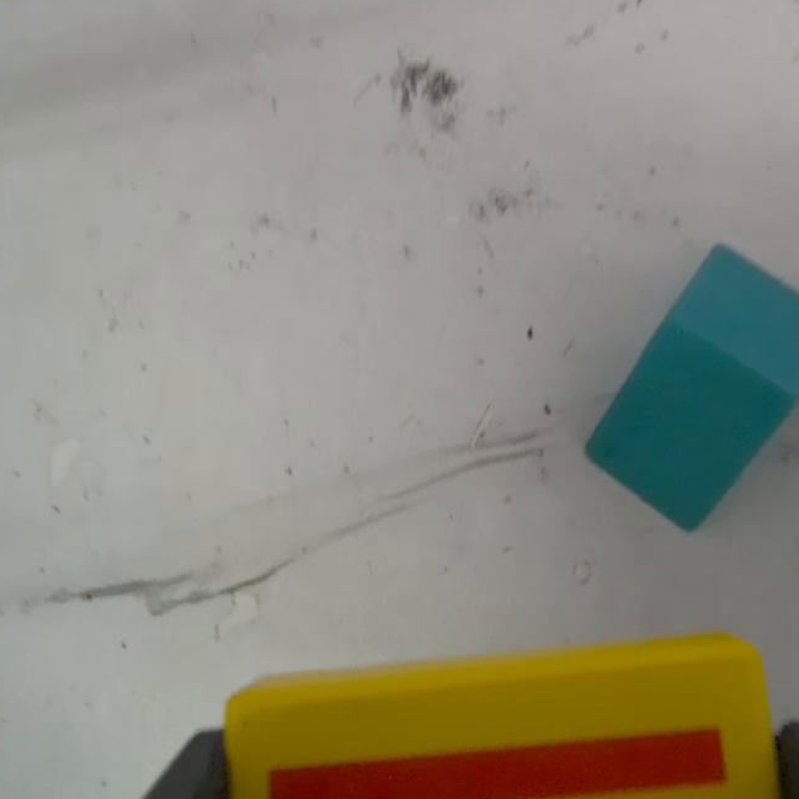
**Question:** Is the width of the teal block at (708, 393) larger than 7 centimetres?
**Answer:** No.

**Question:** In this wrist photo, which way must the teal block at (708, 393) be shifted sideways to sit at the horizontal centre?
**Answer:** Left.

